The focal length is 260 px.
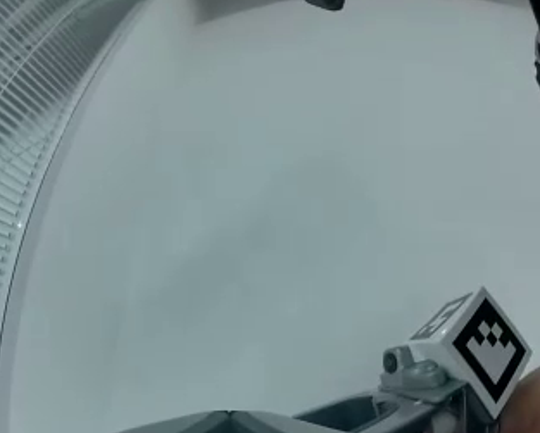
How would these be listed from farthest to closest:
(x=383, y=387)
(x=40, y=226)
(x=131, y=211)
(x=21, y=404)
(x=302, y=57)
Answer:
(x=302, y=57)
(x=131, y=211)
(x=40, y=226)
(x=21, y=404)
(x=383, y=387)

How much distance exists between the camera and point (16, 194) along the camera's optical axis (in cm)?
36.6

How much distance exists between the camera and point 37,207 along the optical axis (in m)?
0.40

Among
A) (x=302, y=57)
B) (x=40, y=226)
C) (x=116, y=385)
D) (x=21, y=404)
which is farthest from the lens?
(x=302, y=57)

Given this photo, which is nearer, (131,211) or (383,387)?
(383,387)

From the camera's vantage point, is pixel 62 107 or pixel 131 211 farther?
pixel 131 211

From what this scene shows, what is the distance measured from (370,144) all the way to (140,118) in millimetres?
667

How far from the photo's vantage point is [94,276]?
0.51 m

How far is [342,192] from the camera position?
2.068 feet

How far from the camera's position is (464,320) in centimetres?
14.3

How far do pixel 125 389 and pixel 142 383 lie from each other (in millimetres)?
58

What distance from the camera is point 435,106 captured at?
71.0cm

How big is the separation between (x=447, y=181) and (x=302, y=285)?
0.43 metres

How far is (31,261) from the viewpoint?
1.205 feet

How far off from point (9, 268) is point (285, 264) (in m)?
0.55

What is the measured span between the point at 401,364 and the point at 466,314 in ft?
0.23

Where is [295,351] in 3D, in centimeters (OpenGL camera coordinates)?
(5.8, -26.8, -47.8)

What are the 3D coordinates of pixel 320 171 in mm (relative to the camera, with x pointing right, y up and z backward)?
(125, 114, -671)

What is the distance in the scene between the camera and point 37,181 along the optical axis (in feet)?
1.35

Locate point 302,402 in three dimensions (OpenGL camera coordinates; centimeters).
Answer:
(7.5, -35.9, -42.6)

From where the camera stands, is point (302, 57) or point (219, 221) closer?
point (219, 221)

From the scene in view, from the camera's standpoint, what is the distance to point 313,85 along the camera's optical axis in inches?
33.01

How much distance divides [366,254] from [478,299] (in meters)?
0.41
